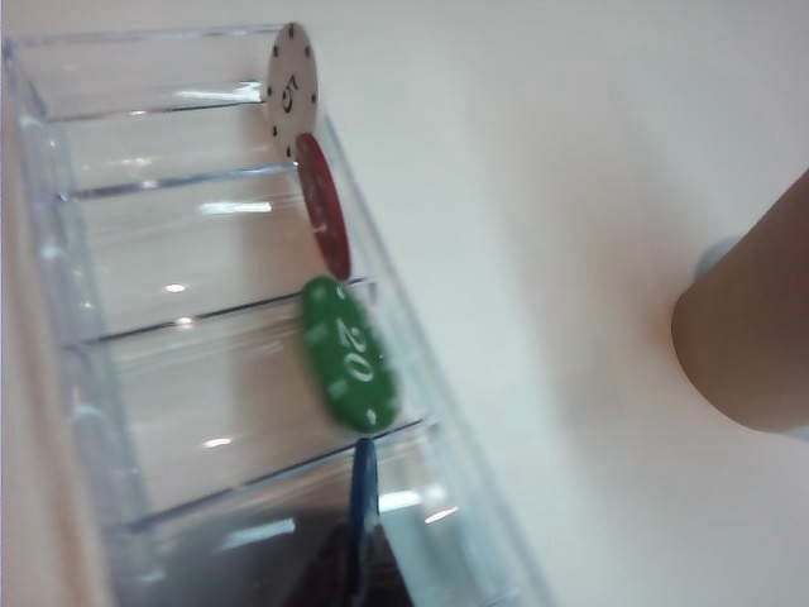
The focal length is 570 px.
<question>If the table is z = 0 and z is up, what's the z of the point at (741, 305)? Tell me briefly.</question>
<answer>The point at (741, 305) is 0.031 m above the table.</answer>
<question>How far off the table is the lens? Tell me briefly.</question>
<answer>The camera is 0.144 m above the table.</answer>
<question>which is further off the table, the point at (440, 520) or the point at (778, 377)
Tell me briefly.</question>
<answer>The one that's higher is the point at (778, 377).</answer>
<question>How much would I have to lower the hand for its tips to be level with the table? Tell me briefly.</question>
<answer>The fingertips are 0.043 m off the table.</answer>
